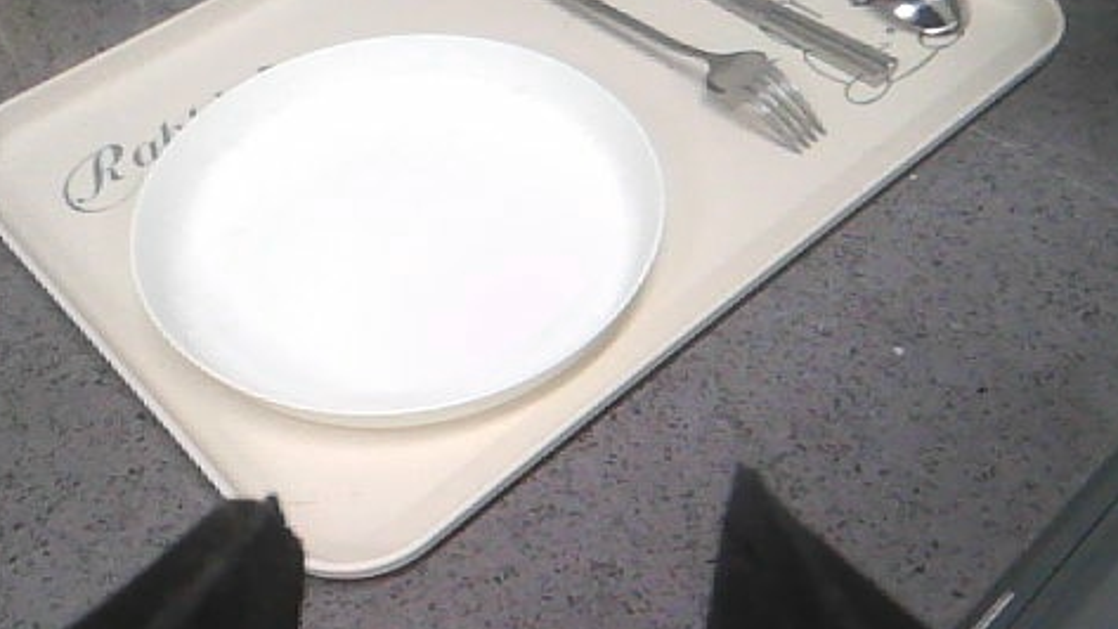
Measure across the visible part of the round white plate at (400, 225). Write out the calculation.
Real span ≈ 18.1 cm
Opposite edges: (133, 229), (660, 229)
Span in pixels = 660 - 133 = 527 px
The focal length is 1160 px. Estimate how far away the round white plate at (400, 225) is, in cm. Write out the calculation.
Distance from the camera = focal length · real span / span in pixels = 1160 · 18.1 / 527 = 39.8 cm
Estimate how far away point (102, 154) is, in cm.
45.5
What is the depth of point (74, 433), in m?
0.372
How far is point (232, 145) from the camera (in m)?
0.438
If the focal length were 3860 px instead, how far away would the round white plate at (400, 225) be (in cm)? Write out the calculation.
Distance from the camera = focal length · real span / span in pixels = 3860 · 18.1 / 527 = 132.6 cm
